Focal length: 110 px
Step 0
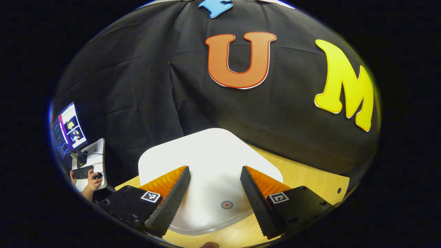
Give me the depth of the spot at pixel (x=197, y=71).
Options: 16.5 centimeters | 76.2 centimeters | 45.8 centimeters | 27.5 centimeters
45.8 centimeters
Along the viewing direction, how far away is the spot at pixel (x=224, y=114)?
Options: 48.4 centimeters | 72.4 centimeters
48.4 centimeters
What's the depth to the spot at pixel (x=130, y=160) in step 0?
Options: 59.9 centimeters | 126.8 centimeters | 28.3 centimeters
59.9 centimeters
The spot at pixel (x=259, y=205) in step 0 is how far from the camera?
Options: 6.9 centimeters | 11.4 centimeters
6.9 centimeters
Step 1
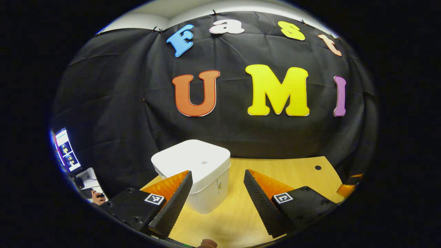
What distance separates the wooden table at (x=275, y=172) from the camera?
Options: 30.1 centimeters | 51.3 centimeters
51.3 centimeters
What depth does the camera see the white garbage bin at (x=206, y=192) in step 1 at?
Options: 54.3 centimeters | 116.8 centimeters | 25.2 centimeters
25.2 centimeters
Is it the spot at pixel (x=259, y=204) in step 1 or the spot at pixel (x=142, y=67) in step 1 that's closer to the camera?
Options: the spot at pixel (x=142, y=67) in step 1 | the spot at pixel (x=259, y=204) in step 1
the spot at pixel (x=259, y=204) in step 1
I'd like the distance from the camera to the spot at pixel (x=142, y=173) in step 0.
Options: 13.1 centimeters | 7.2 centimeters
13.1 centimeters
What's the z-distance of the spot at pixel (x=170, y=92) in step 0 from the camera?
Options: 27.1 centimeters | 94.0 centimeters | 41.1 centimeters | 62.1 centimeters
62.1 centimeters
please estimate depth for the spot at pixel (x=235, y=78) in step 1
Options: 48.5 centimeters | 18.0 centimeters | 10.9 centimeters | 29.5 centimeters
48.5 centimeters
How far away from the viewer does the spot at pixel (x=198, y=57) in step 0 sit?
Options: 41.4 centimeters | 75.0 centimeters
41.4 centimeters
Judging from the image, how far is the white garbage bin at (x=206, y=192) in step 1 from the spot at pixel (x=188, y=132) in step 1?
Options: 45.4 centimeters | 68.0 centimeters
45.4 centimeters
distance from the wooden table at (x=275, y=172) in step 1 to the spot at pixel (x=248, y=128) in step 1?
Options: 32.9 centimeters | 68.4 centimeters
32.9 centimeters
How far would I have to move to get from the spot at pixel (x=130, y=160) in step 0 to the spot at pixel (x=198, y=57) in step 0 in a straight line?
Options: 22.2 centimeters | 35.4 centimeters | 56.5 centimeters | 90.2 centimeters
90.2 centimeters
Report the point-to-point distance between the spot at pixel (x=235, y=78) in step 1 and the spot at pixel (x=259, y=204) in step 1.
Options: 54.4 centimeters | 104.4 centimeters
54.4 centimeters
